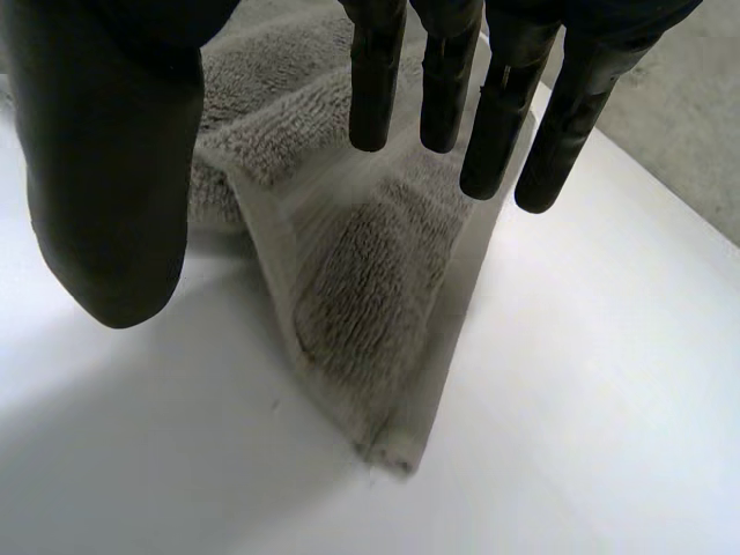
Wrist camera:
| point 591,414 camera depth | 0.205 meters. |
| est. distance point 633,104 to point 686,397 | 0.448 meters. |
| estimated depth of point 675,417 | 0.232 meters. |
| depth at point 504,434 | 0.177 meters. |
